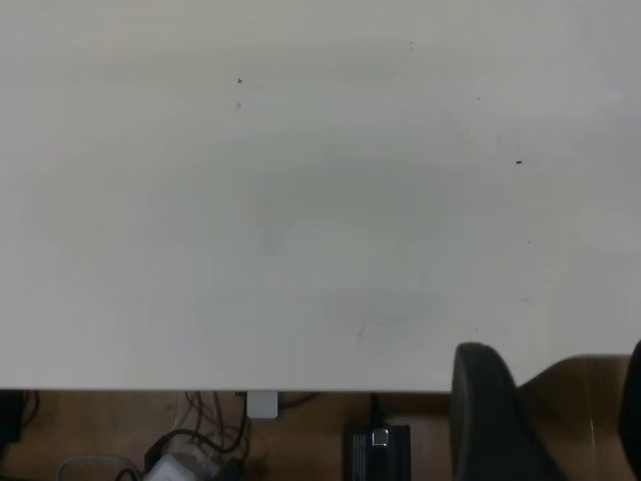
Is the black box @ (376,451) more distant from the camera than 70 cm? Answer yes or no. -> yes
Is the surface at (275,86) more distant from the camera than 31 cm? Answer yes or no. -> yes
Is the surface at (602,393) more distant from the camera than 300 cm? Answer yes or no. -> no
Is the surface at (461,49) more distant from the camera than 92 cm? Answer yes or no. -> no
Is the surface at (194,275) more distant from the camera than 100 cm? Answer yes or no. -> no
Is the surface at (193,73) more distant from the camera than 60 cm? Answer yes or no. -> no
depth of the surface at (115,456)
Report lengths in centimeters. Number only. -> 135.8
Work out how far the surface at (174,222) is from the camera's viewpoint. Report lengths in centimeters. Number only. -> 43.8
